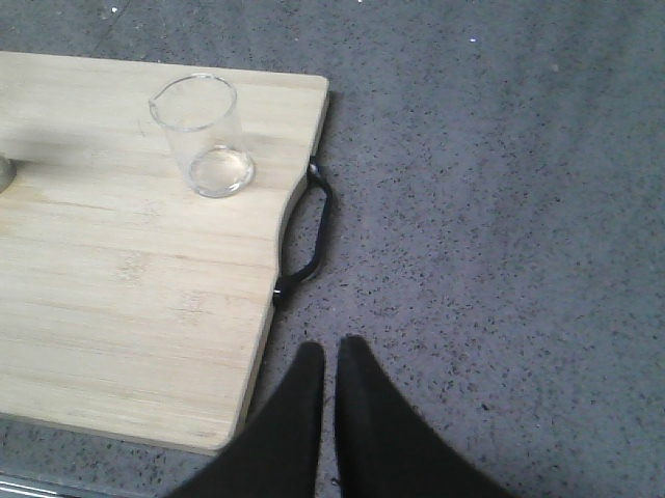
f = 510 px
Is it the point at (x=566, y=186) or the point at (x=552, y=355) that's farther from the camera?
The point at (x=566, y=186) is more distant.
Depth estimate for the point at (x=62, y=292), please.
Depth: 28.3 centimetres.
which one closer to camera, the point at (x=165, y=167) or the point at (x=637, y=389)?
The point at (x=637, y=389) is nearer.
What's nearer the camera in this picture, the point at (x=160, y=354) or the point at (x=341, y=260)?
Should be the point at (x=160, y=354).
